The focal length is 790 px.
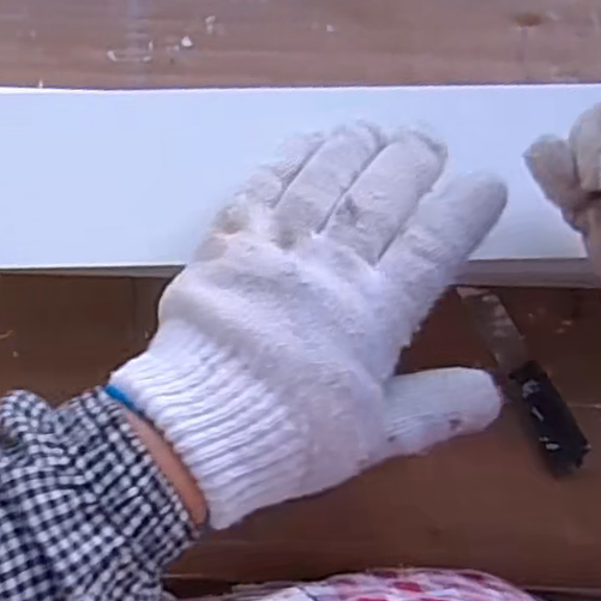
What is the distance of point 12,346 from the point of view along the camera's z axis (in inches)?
15.74

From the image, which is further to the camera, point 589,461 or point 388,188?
point 589,461

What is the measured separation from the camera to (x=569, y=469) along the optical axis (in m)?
0.436

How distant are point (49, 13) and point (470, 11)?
23.8cm

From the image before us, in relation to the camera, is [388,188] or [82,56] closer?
[388,188]

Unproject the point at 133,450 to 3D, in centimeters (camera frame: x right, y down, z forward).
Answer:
(-5.6, 4.9, 25.7)

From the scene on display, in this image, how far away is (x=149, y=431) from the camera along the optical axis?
262 mm

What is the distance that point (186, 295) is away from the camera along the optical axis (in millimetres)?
291

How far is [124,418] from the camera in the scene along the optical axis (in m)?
0.263

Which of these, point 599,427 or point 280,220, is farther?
point 599,427

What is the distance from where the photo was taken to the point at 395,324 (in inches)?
11.58

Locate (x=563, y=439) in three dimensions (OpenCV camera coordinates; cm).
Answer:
(13.4, 7.2, 43.4)

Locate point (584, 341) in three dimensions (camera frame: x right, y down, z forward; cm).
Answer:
(14.8, 2.1, 44.4)

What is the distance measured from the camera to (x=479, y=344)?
437mm

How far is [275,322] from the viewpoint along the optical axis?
0.277 m

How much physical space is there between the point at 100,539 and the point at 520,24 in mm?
372

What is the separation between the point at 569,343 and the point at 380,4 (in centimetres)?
21.4

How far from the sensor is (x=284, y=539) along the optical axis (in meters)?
0.412

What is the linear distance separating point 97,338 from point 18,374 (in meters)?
0.045

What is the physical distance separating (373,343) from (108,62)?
24.0 cm

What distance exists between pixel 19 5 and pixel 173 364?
261 millimetres
